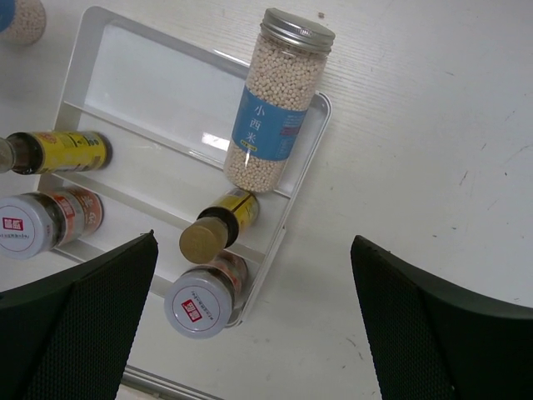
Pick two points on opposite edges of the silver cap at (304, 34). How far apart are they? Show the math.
Actual size ~ 5.4 cm
Edges: (263, 19), (332, 44)
Apparent size = sqrt((332 - 263)**2 + (44 - 19)**2) = 73 px
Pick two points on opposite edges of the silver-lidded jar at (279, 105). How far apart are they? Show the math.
Actual size ~ 5.4 cm
Edges: (243, 93), (305, 114)
Apparent size = sqrt((305 - 243)**2 + (114 - 93)**2) = 65 px
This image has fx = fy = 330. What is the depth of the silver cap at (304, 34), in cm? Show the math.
Depth = focal length * actual size / apparent size = 330 * 5.4 / 73 = 24.4 cm
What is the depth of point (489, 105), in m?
0.331
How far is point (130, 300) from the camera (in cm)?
12.1
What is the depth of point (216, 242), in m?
0.224
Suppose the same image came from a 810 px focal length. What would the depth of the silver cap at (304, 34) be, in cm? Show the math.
Depth = focal length * actual size / apparent size = 810 * 5.4 / 73 = 59.9 cm
